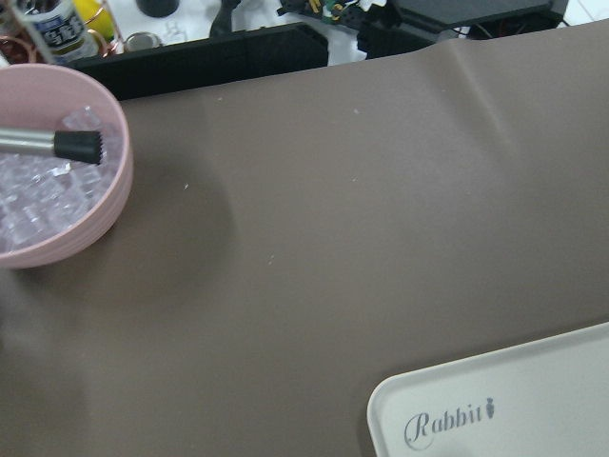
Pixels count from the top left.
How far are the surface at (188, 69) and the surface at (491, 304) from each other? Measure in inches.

about 16.7 in

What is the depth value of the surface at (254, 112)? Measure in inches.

about 20.2 in

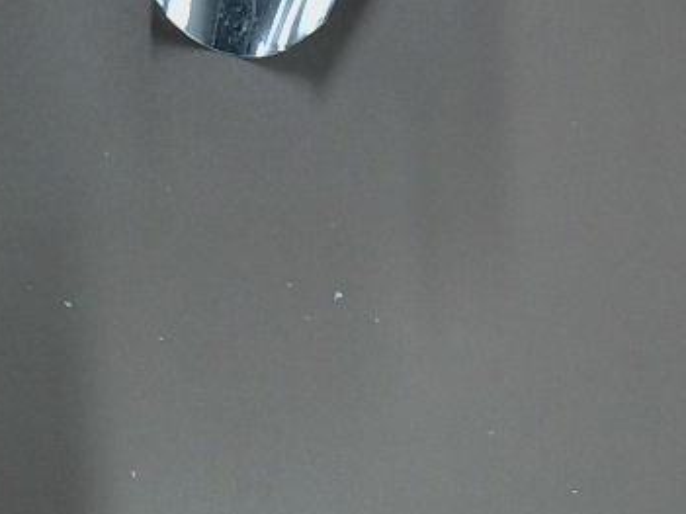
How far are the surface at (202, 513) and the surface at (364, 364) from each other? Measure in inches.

about 3.3 in

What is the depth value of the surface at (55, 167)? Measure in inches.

about 13.1 in

